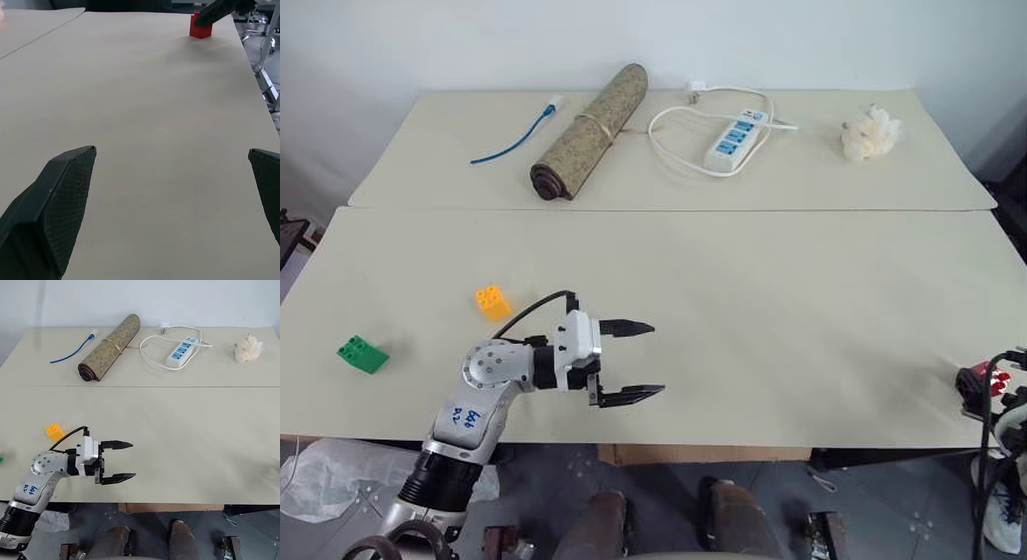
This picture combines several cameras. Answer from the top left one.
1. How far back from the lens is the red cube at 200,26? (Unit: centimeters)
~42.2 cm
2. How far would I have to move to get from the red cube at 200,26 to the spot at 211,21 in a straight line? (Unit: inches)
~0.9 in
